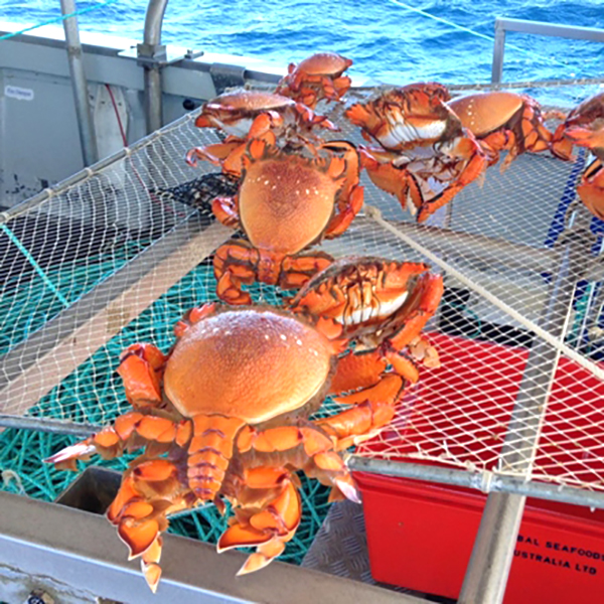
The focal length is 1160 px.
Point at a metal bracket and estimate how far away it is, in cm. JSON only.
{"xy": [158, 54], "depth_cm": 213.7}
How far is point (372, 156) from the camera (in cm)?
145.9
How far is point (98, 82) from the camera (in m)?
2.299
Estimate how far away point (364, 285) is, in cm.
112.9
